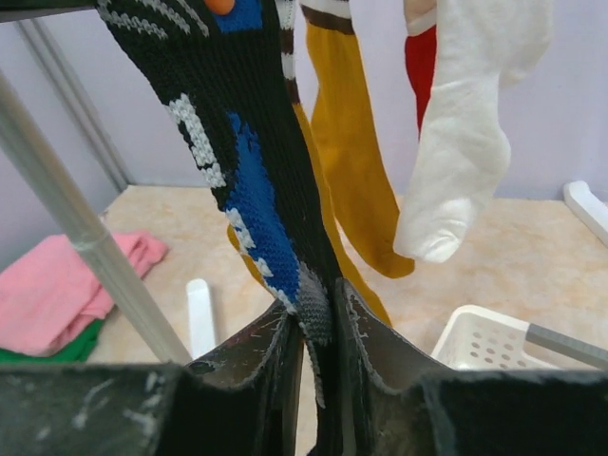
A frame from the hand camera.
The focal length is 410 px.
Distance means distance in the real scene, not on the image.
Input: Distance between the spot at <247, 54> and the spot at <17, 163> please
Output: I'd say 19.6 centimeters.
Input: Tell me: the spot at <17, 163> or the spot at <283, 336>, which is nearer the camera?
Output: The spot at <283, 336>, I think.
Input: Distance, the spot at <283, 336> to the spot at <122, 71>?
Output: That's roughly 74.2 centimeters.
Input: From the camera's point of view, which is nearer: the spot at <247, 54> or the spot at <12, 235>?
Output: The spot at <247, 54>, I think.
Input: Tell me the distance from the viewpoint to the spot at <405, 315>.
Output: Its depth is about 48.8 centimeters.
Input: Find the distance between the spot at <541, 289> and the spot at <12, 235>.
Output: Roughly 79.4 centimeters.
